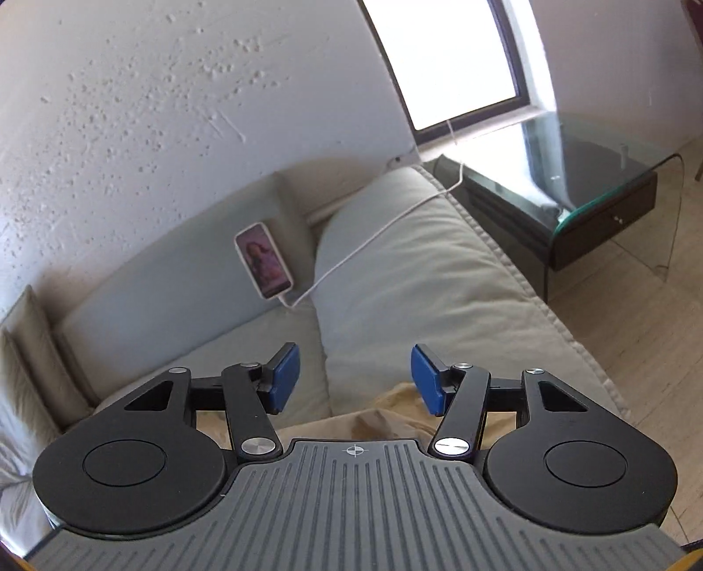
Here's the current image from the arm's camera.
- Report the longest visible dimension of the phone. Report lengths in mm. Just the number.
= 164
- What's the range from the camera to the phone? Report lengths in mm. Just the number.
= 691
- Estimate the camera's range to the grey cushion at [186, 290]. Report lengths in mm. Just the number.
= 713
